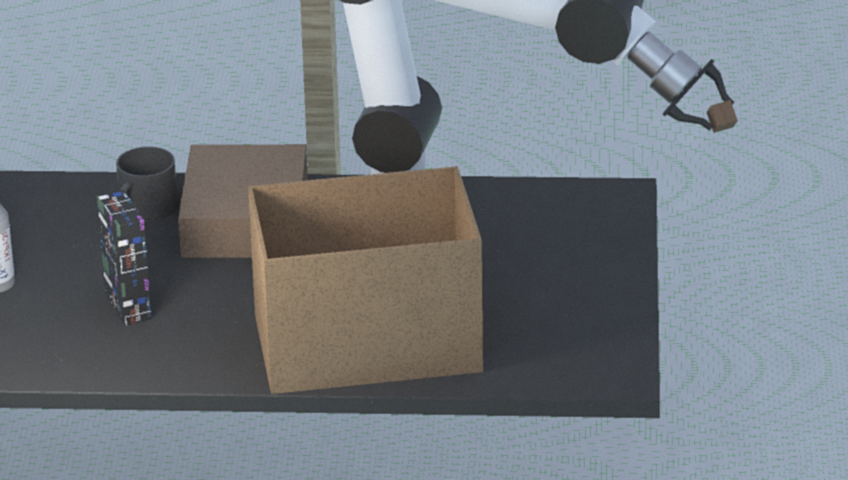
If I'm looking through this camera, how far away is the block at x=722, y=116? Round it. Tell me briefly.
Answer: About 461cm.
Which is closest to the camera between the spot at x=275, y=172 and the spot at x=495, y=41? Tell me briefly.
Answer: the spot at x=275, y=172
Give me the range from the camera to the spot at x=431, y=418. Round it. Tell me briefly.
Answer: About 565cm from the camera.
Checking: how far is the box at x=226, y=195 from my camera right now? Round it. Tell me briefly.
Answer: The box at x=226, y=195 sits about 482cm away.
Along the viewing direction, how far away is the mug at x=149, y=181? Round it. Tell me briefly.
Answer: Its depth is about 486cm.
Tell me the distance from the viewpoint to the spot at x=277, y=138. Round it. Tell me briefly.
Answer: Looks like 648cm.
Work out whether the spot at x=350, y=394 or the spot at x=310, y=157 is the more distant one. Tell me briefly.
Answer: That's the spot at x=310, y=157.
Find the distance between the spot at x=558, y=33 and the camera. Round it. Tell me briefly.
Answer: Maybe 462cm.
